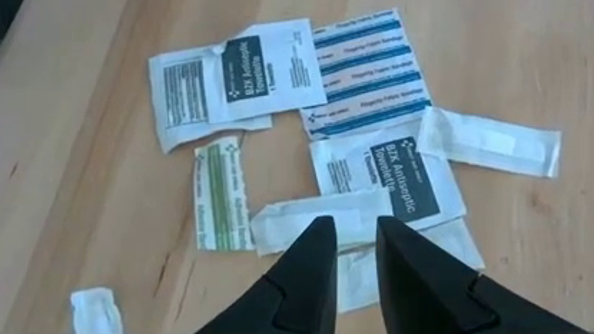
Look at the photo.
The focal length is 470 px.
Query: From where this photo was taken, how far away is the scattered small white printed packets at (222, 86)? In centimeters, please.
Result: 22.6cm
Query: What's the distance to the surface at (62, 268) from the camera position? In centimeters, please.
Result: 20.9cm
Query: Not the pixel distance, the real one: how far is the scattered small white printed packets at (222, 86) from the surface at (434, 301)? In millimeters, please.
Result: 178mm
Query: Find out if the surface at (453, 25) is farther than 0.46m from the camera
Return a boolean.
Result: False
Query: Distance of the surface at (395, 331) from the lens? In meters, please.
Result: 0.089m
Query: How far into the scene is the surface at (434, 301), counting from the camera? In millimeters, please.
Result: 68mm
